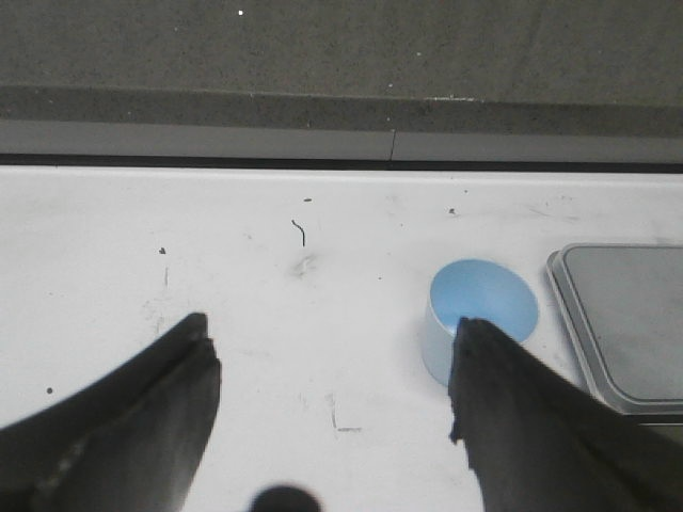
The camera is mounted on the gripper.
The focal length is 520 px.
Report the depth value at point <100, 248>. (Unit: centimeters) ~47 cm.
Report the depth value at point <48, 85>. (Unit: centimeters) ~47 cm.
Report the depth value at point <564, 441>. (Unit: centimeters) ~7 cm.
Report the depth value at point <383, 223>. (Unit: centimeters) ~51 cm.
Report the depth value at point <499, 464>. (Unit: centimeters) ~9 cm.
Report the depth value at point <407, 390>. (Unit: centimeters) ~40 cm.
